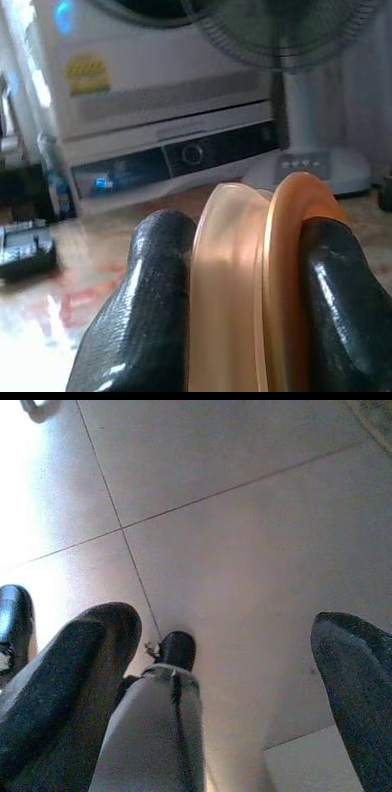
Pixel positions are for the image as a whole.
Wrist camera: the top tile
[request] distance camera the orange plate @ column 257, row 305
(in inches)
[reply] 3.0 inches.
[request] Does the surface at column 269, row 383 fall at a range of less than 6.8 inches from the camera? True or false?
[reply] True.
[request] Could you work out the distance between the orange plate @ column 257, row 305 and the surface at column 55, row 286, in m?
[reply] 0.549 meters.
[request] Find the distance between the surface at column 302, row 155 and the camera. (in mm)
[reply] 821 millimeters.
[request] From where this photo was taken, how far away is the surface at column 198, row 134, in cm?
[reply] 105.7 centimeters.
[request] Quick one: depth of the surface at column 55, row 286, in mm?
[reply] 578 millimeters.
